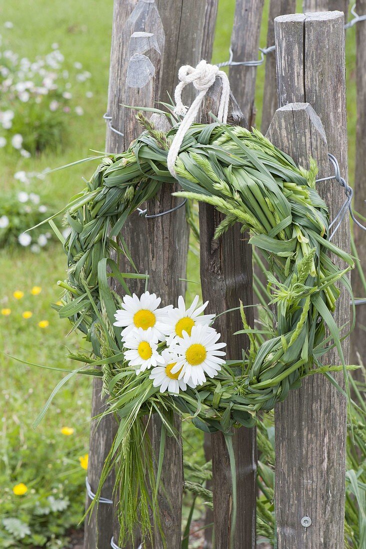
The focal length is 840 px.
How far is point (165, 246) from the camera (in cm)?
95.2
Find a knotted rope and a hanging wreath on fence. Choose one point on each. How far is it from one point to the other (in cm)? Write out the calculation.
Knotted rope: at (202, 85), depth ~ 87.1 cm
Hanging wreath on fence: at (180, 333), depth ~ 86.3 cm
Gap across the image ~ 25.9 cm
Depth gap = 87.1 - 86.3 = 0.8 cm
Straight-line distance = sqrt(gap across the image**2 + depth gap**2) = sqrt(25.9**2 + 0.8**2) = 25.9 cm
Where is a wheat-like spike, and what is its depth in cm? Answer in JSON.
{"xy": [300, 321], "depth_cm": 77.9}
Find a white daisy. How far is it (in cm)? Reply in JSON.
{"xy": [198, 355], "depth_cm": 84.7}
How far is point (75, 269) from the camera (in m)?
0.91
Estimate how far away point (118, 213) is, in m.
0.92
